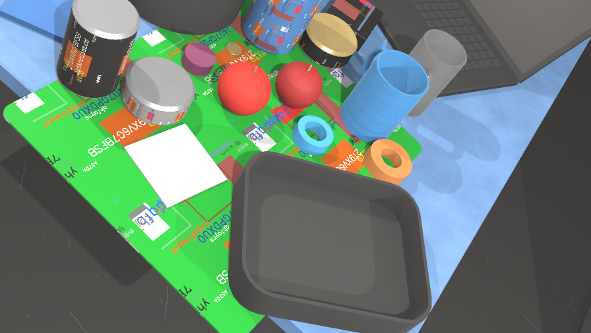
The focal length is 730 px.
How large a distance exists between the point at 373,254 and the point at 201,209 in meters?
0.223

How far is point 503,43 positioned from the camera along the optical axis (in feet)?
4.167

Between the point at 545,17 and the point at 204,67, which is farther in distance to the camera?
the point at 545,17

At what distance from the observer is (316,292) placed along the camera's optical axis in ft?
2.728

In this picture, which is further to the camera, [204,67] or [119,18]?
[204,67]

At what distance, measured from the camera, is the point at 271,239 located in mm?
847

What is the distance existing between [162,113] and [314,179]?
0.204 meters

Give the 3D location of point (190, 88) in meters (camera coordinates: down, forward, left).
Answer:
(-0.094, 0.884, 0.128)

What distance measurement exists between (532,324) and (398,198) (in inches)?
41.42

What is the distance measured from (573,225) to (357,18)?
1271 mm

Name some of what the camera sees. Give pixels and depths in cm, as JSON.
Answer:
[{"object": "tile", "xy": [175, 164], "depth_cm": 85.1}, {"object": "coin", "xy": [233, 49], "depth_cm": 100.4}, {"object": "can", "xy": [97, 46], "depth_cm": 78.6}]

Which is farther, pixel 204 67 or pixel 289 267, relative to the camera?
pixel 204 67

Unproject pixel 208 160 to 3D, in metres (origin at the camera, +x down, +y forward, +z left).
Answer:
(-0.007, 0.875, 0.105)

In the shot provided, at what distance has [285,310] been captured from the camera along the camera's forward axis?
78.1cm

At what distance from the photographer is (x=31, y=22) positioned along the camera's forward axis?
878mm

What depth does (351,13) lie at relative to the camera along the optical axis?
1127 millimetres

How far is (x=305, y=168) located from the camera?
892 mm

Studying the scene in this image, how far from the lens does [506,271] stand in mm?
1881
